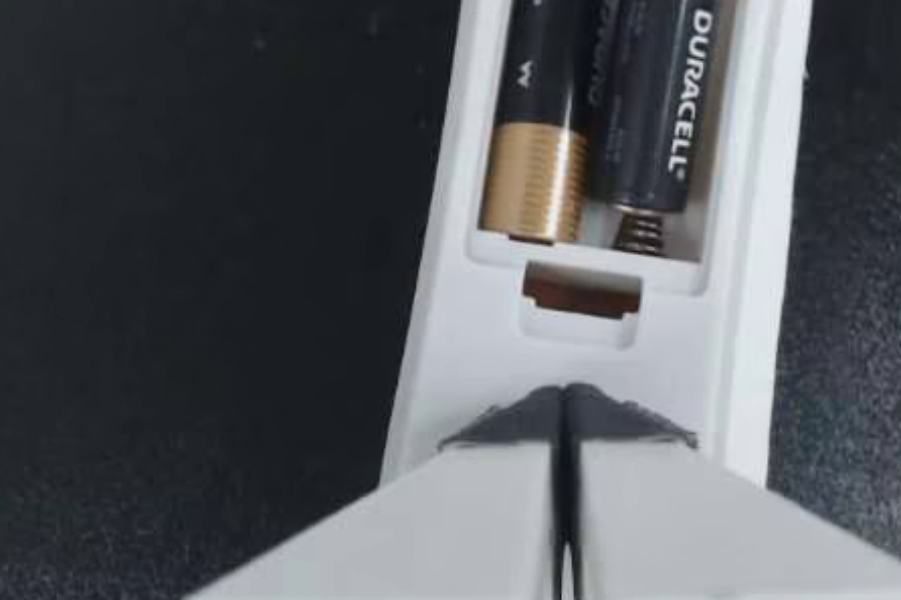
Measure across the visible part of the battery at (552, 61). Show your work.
Real size ≈ 1.5 cm
Opposite edges: (506, 54), (602, 69)
Size in the image = sqrt((602 - 506)^2 + (69 - 54)^2) = 97 px
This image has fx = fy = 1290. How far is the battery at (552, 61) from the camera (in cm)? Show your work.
Distance from the camera = focal length * real size / size in the image = 1290 * 1.5 / 97 = 19.9 cm
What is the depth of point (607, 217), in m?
0.198
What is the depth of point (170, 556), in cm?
22.7
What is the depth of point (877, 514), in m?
0.231
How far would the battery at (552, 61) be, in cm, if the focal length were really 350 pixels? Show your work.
Distance from the camera = focal length * real size / size in the image = 350 * 1.5 / 97 = 5.4 cm
